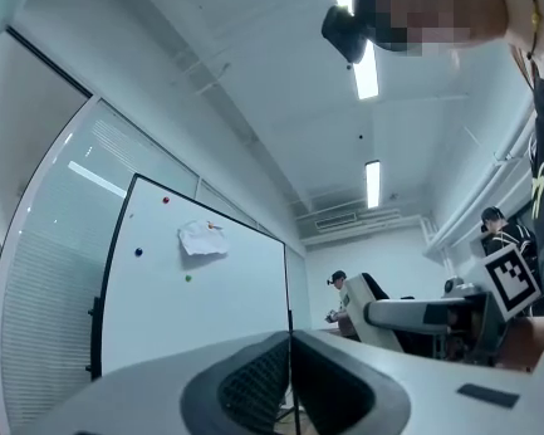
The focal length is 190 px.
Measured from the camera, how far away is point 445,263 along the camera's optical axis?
2781mm

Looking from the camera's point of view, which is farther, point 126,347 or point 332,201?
point 332,201

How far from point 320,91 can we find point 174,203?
89.24 inches

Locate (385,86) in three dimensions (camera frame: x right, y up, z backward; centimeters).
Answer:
(136.8, 170.9, -195.0)

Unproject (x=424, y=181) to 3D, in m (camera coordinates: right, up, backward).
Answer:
(3.105, 0.833, -3.242)

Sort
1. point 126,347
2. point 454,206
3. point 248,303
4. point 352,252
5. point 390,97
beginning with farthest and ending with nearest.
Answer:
point 352,252, point 454,206, point 390,97, point 248,303, point 126,347

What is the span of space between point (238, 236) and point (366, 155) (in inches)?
111.92

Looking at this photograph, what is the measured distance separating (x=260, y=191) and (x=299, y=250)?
1.633 m

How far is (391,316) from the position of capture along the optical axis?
0.135 metres

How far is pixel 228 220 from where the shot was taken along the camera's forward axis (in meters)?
1.185

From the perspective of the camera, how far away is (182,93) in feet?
6.324

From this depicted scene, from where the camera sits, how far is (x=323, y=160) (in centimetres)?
317.8

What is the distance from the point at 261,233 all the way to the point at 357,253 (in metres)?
3.178

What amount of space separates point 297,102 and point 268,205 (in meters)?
1.601

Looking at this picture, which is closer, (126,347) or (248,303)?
(126,347)

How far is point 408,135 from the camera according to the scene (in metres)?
2.481

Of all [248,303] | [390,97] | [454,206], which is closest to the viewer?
[248,303]

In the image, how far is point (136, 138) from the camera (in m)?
1.327

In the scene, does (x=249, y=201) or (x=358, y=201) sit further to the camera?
(x=358, y=201)

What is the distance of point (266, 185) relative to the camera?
3299mm

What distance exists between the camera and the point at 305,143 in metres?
2.903

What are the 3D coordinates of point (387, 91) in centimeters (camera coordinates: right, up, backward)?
(143.2, 168.1, -200.1)

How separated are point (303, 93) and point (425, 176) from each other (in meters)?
2.894
